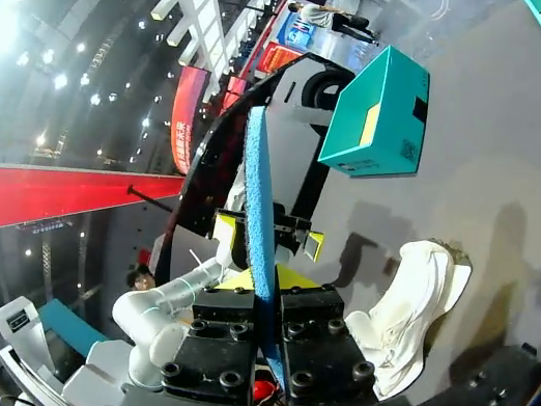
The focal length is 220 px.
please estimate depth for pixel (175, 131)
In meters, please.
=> 6.38 meters.
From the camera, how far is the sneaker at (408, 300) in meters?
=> 0.23 meters.
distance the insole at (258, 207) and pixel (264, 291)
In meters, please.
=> 0.04 meters.
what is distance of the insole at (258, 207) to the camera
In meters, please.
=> 0.09 meters.
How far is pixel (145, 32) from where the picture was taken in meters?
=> 3.97 meters.
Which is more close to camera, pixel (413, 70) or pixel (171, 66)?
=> Pixel (413, 70).
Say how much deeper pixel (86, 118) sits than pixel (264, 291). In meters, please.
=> 3.62 meters.
